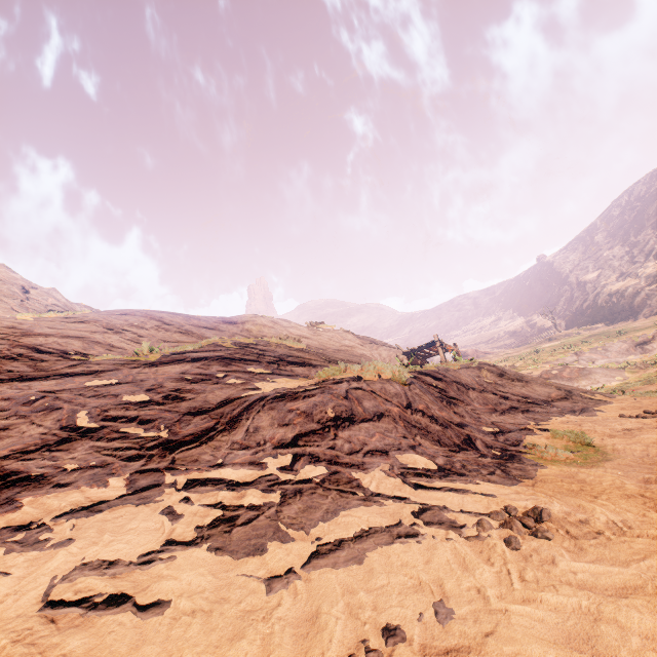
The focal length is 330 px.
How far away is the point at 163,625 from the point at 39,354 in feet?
28.3

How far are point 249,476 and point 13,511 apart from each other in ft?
7.03

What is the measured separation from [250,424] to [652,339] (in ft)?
135

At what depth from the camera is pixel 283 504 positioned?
9.93 feet

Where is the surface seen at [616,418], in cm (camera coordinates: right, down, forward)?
(634, 198, 723)

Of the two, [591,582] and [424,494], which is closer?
[591,582]

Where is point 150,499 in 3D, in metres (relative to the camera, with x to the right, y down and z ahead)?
(-1.70, 1.63, 3.14)

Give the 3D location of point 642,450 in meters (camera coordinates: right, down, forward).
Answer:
(4.62, 1.79, 4.84)

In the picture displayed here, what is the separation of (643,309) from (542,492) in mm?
65169

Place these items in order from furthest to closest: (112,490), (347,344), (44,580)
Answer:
1. (347,344)
2. (112,490)
3. (44,580)

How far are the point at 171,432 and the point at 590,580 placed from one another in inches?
182

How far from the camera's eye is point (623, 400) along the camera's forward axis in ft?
32.2

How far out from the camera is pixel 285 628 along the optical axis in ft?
5.85

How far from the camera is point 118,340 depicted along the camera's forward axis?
33.7 ft

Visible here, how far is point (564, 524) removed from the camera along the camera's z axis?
2791 mm

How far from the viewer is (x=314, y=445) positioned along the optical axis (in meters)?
4.18

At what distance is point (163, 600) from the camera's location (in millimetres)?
1995

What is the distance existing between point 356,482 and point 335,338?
14.5 m

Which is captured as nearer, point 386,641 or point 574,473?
point 386,641

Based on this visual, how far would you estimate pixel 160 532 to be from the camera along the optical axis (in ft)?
8.79

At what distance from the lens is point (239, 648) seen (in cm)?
165

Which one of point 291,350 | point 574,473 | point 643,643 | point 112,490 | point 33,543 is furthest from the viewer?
point 291,350

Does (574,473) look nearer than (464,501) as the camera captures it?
No
